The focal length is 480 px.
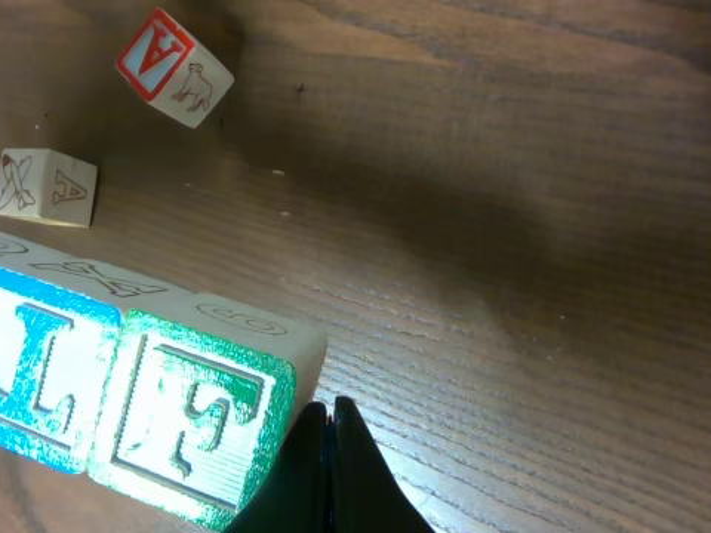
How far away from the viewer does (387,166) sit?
18.1 cm

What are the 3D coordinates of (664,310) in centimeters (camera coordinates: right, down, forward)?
(9.3, 1.3, 15.2)

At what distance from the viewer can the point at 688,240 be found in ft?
0.500

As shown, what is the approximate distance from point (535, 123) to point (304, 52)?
95 mm

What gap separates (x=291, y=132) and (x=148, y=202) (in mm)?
74

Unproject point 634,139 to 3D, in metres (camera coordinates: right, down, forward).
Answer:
(0.088, -0.040, 0.159)

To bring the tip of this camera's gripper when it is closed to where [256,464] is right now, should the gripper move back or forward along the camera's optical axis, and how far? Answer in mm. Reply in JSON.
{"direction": "back", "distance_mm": 23}

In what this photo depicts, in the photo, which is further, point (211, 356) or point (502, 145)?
point (502, 145)

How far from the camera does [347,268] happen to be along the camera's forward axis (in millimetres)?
182

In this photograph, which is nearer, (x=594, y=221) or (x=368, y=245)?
(x=594, y=221)

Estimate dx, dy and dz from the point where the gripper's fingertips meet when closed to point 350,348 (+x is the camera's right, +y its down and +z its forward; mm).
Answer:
(6, -4, 84)

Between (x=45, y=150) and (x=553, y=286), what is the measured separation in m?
0.207

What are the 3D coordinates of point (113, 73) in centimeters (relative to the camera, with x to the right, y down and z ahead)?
(-11.8, -9.5, 22.4)

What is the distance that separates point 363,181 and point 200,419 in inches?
5.01

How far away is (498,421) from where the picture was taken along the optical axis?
0.532ft

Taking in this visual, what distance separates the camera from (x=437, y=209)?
0.571 ft

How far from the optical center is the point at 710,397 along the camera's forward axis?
0.482 feet

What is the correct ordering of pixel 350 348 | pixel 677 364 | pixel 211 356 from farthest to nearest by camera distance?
pixel 350 348
pixel 677 364
pixel 211 356

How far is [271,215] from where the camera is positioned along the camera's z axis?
193 mm

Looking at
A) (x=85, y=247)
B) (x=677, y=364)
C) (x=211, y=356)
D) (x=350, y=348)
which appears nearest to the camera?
(x=211, y=356)

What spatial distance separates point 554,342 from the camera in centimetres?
16.0

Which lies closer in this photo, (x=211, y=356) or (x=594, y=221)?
(x=211, y=356)

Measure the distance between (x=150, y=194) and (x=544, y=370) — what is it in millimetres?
175

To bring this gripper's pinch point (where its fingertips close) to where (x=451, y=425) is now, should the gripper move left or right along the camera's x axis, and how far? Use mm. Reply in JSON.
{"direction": "right", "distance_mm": 40}

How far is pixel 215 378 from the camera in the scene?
0.072m

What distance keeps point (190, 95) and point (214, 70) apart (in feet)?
0.046

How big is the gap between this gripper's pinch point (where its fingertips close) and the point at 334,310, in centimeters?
8.9
